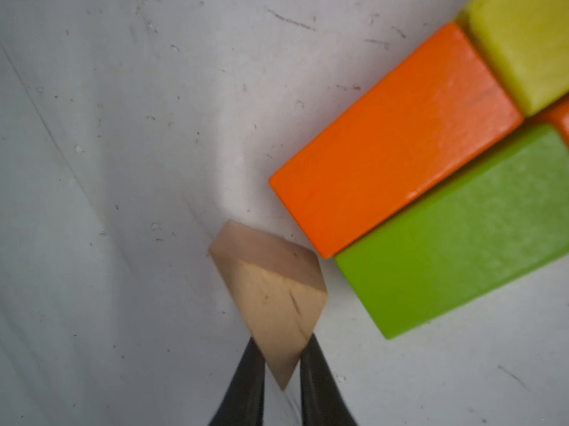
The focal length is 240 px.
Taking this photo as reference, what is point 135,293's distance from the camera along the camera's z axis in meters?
0.129

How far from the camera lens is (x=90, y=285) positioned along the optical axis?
0.443 ft

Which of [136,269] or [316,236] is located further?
[136,269]

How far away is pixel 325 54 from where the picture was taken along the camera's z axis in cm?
9.0

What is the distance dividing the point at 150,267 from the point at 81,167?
0.059 m

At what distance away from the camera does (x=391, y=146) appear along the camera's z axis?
6.4 centimetres

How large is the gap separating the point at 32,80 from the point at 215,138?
0.338ft

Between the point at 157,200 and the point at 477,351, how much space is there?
0.498ft

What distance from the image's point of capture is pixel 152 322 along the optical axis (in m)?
0.130

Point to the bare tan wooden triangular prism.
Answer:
(270, 292)

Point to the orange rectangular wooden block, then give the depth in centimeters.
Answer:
(391, 140), 6.4 centimeters

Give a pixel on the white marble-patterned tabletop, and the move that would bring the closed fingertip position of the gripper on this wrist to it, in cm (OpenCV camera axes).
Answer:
[96, 185], offset (-9.6, -6.3, 2.6)

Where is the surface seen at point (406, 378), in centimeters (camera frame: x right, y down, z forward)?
(5.3, 6.7, 10.5)

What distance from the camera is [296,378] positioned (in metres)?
0.117

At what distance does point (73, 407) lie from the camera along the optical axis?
0.515 ft

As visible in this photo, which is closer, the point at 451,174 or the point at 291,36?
the point at 451,174

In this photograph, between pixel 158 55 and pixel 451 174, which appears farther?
pixel 158 55

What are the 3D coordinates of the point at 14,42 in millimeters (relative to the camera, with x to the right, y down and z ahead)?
(-135, -80, 118)

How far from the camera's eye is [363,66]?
0.088m

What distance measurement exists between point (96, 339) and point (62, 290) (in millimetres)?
33
